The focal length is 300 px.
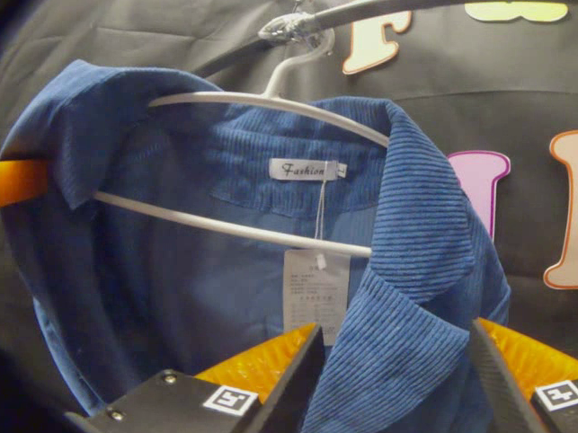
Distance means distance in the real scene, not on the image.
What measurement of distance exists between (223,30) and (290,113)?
82.8cm

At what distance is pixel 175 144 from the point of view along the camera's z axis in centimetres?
19.7

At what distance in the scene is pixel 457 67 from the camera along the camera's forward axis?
44.5 cm

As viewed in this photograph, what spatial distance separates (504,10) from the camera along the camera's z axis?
0.352 metres

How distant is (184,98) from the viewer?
6.87 inches

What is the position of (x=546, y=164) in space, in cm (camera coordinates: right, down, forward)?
(41.2, -10.0, 32.5)

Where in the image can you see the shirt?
[195, 272]

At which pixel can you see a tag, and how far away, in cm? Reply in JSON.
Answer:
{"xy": [316, 295], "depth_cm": 20.6}

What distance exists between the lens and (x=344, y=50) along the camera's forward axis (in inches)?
27.14

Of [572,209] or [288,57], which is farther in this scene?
[288,57]

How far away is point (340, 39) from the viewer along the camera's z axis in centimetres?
70.9

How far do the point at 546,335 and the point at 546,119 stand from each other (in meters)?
0.470

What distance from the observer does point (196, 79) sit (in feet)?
0.563

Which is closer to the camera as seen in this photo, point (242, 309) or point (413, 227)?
point (413, 227)

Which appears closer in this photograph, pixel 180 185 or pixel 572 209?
pixel 180 185

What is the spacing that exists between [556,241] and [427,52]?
21.20 inches

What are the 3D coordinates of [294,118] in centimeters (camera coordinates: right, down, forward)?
(0.0, -8.4, 20.9)

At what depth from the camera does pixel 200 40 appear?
704 mm

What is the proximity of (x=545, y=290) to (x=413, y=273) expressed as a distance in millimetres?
424
